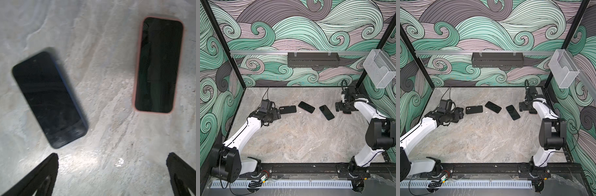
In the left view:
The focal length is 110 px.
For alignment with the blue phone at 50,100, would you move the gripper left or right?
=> Left, I think.
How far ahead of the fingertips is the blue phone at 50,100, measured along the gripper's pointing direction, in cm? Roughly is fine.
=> 10 centimetres forward.
